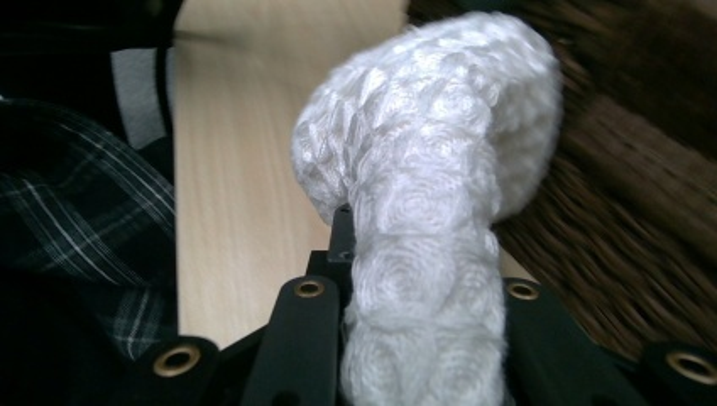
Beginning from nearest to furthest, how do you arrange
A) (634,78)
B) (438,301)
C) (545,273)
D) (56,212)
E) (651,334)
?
(438,301), (634,78), (651,334), (545,273), (56,212)

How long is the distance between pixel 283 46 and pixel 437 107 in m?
0.241

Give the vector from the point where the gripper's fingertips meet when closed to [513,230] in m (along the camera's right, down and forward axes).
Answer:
(0.062, 0.006, 0.056)

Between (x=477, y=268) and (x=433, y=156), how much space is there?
0.075 feet

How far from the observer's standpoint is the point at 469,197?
2.71 inches

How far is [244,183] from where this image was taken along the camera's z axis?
207 millimetres

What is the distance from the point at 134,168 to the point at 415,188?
0.749ft

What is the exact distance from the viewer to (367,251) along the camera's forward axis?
6.8cm

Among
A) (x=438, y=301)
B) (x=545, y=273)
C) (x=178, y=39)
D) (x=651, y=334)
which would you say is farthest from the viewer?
(x=178, y=39)

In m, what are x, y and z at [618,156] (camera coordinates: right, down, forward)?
(0.078, -0.014, 0.109)

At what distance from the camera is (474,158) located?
72mm

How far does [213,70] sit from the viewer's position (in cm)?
26.7

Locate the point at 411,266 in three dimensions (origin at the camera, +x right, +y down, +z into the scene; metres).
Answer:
(0.009, 0.011, 0.063)

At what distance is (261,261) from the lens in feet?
0.588

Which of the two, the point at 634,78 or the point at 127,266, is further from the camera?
the point at 127,266

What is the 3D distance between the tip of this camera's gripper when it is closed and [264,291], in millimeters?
85

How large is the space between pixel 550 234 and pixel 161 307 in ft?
0.728

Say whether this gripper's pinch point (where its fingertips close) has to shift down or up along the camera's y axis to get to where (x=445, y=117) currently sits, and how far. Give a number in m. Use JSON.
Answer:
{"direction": "up", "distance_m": 0.024}

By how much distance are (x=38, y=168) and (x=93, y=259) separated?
0.245 feet

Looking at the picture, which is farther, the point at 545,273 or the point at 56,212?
the point at 56,212

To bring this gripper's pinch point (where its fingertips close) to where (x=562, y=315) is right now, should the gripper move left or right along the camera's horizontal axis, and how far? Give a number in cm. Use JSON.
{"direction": "right", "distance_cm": 2.8}

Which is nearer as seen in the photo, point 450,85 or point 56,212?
point 450,85

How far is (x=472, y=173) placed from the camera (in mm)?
71

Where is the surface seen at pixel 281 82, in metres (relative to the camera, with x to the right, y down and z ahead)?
(-0.054, -0.085, 0.258)

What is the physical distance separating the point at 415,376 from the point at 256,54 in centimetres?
27.5

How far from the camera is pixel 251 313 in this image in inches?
6.48

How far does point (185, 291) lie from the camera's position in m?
0.171
